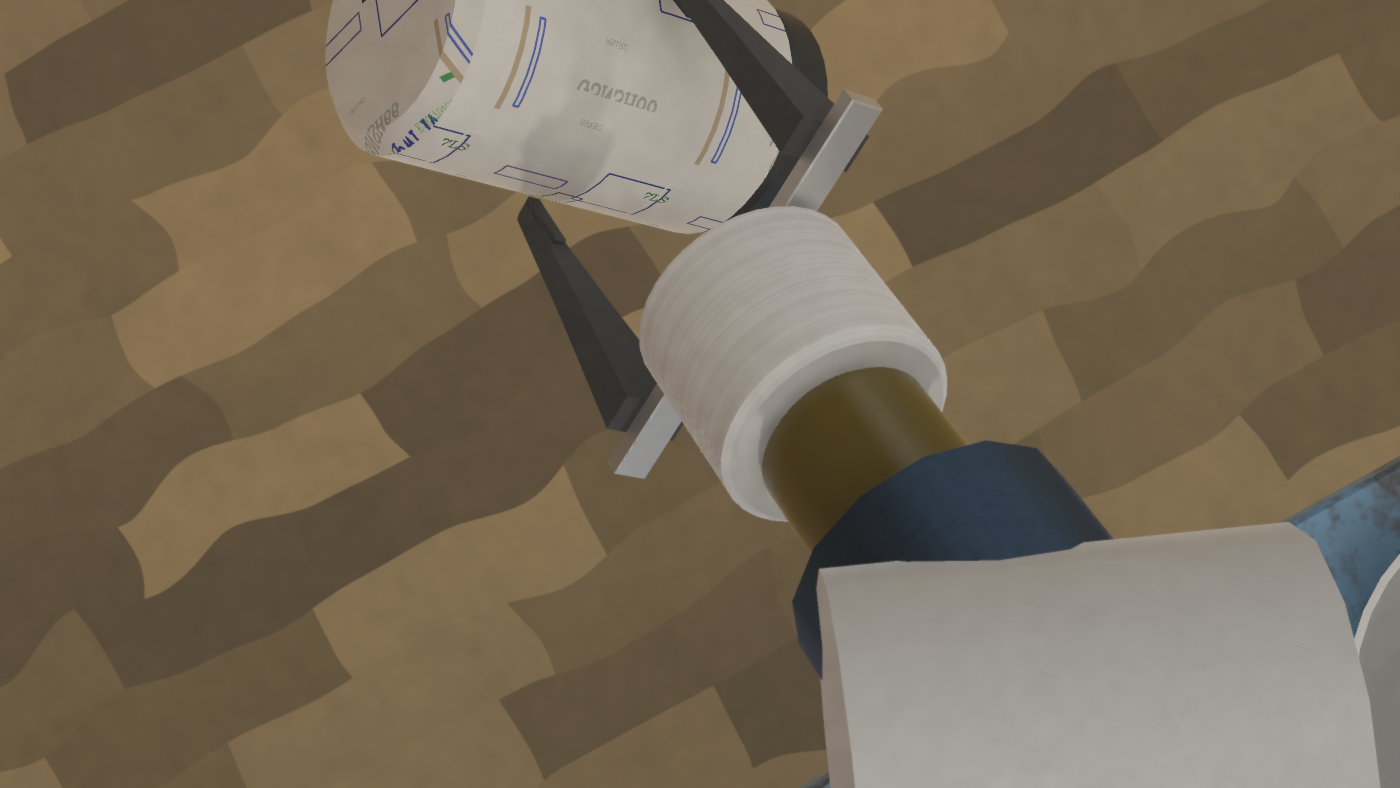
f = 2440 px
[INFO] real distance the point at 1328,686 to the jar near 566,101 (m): 0.30
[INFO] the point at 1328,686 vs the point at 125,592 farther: point at 125,592
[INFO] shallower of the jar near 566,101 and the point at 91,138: jar near 566,101
